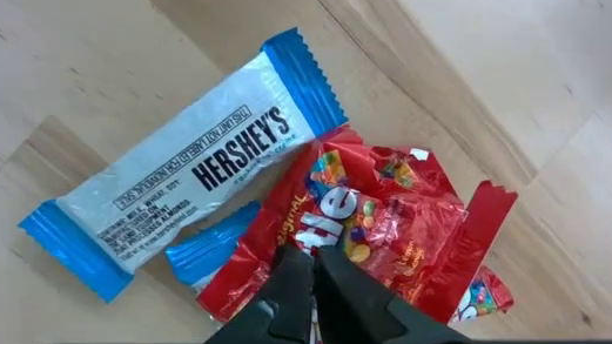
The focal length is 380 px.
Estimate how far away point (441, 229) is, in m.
0.111
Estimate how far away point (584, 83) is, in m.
0.139
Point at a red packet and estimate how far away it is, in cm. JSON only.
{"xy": [380, 234], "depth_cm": 10.7}
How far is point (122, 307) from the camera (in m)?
0.123
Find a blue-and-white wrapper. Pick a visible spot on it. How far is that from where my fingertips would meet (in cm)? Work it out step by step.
Where the fingertips would meet: pixel (321, 267), depth ≈ 10.9 cm
Blue-and-white wrapper: pixel (185, 157), depth ≈ 10.7 cm
Ahead = object depth - fingertip depth = 10.7 - 10.9 = -0.2 cm
Right of the fingertips ≈ -3.8 cm
Down from the fingertips ≈ -3.1 cm
Total distance = √(ahead² + right² + down²) = √((-0.2)² + (-3.8)² + (-3.1)²) = 4.9 cm
